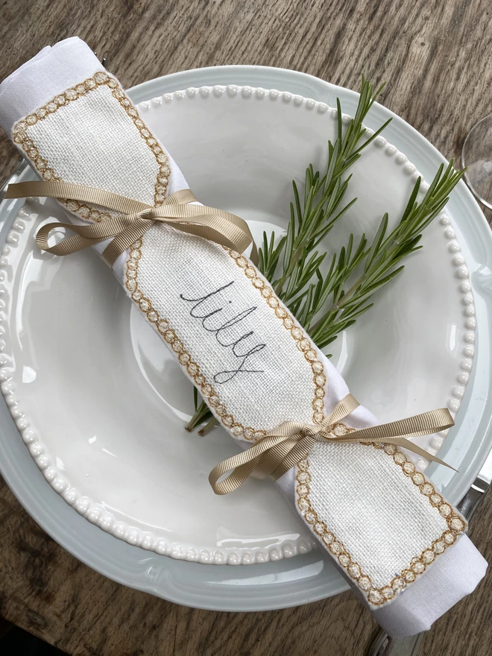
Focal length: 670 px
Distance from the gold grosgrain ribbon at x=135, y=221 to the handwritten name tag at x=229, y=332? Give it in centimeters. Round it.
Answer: I'd say 7 centimeters.
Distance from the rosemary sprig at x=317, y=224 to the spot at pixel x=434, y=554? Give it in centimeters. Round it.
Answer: I'd say 17 centimeters.
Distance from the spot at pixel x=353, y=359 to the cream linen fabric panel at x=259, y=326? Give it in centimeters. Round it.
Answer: I'd say 9 centimeters.
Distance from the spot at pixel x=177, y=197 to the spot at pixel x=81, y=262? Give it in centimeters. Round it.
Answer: I'd say 7 centimeters.
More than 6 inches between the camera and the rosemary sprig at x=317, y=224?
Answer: yep
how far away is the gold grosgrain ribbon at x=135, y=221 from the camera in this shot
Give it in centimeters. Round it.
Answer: It's 33 centimeters away.
